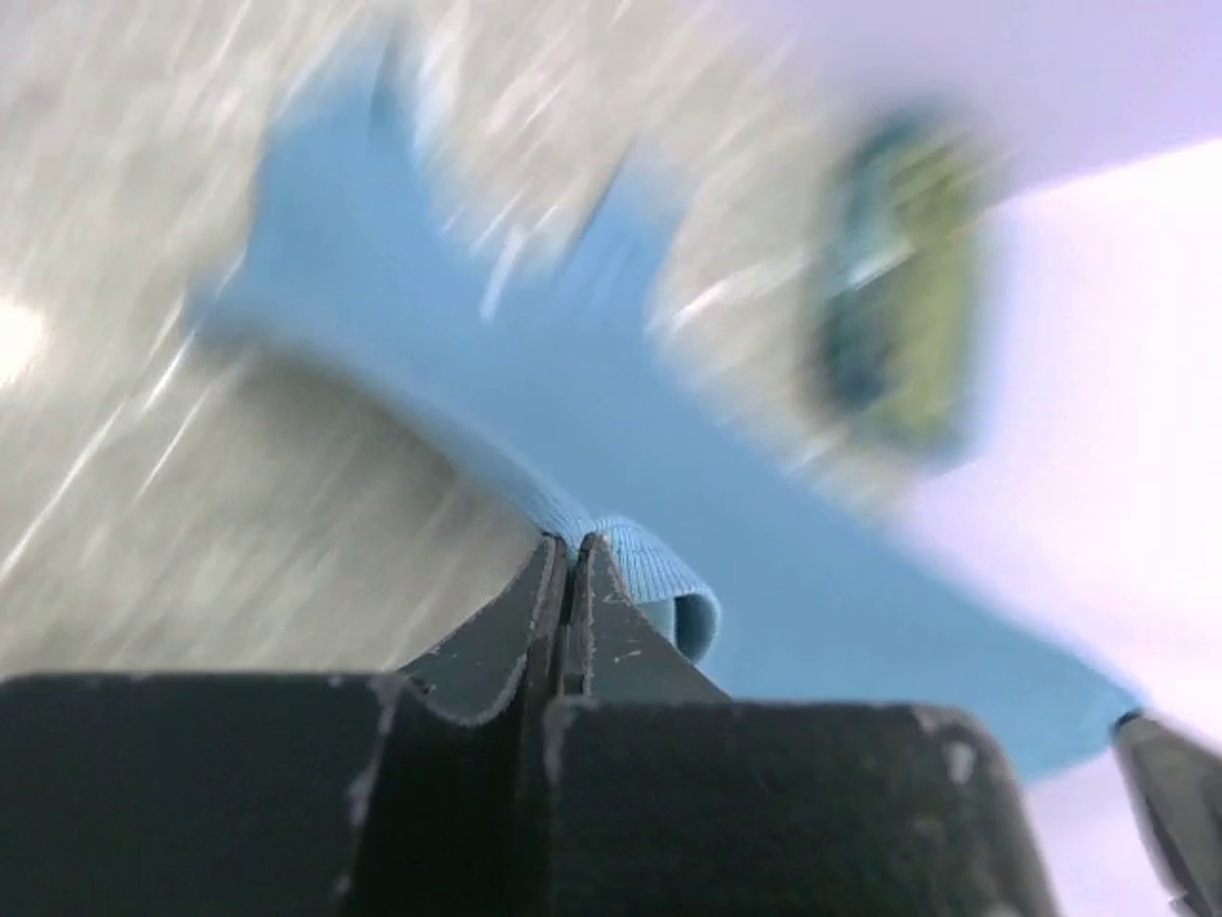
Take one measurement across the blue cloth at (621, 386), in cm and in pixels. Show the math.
Real size ≈ 52.1 cm
Endpoints: (267, 143), (1111, 722)
Size in pixels = √((1111 - 267)² + (722 - 143)²) = 1024 px
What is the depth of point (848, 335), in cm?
73.9
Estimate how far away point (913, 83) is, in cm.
72.3
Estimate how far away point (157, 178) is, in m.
0.398
